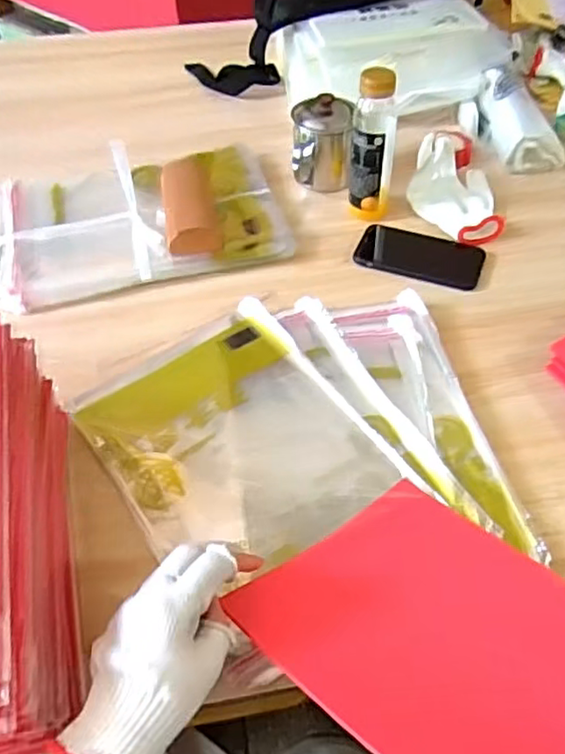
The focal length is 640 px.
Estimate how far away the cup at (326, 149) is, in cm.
84.3
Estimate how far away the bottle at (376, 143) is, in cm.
76.6
